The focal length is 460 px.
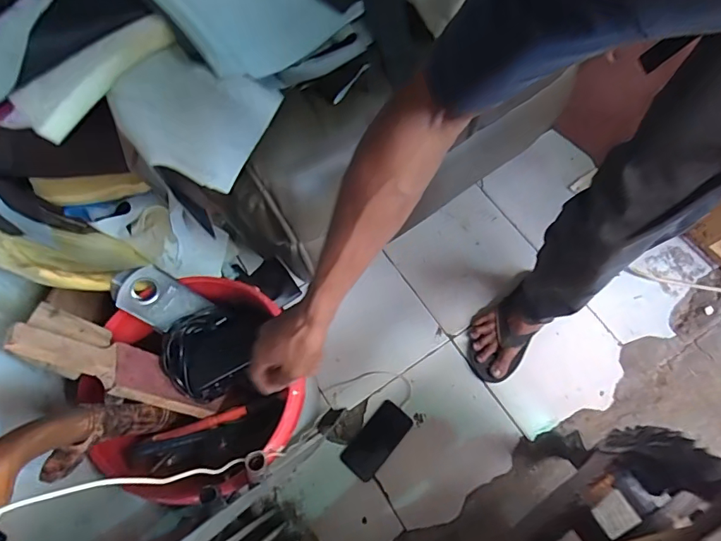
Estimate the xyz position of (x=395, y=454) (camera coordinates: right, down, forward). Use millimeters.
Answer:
(71, 366, 908)

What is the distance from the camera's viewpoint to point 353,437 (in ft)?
3.035

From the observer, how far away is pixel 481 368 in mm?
952

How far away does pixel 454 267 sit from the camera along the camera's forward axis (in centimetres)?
104.9

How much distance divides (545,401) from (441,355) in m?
0.227

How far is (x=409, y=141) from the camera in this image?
0.389 m

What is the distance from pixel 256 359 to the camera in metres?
0.530

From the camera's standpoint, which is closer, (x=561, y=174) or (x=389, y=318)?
(x=389, y=318)

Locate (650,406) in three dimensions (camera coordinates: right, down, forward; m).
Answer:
(0.586, 0.274, 0.921)

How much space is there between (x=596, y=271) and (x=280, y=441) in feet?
1.551

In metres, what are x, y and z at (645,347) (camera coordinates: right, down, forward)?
(0.600, 0.162, 0.959)

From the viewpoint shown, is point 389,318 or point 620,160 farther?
point 389,318

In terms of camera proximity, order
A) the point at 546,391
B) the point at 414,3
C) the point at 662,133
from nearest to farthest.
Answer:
the point at 662,133, the point at 414,3, the point at 546,391

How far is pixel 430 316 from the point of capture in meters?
1.004

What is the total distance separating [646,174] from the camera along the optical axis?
51.0cm

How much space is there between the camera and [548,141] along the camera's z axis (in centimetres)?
108.3

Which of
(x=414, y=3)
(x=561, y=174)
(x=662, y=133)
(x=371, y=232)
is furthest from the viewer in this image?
(x=561, y=174)

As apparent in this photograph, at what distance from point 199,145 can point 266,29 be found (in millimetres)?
205

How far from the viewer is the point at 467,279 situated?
1.038m

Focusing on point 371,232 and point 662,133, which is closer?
point 371,232

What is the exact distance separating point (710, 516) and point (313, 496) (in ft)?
2.290

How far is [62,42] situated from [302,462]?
31.16 inches

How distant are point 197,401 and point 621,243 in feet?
1.992
